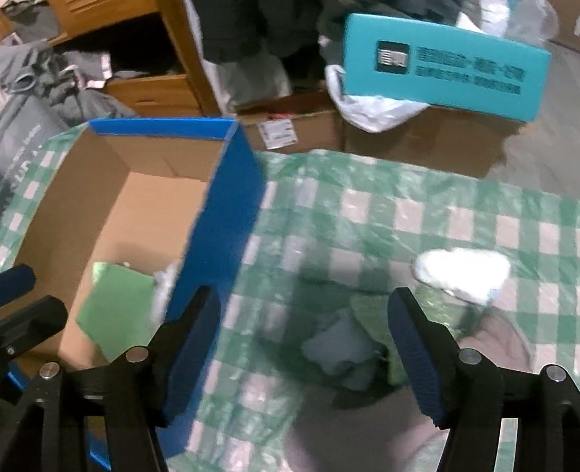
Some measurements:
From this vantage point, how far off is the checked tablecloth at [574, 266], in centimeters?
25.8 cm.
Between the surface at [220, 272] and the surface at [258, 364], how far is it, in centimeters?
9.0 cm.
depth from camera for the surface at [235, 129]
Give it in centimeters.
25.7 cm.
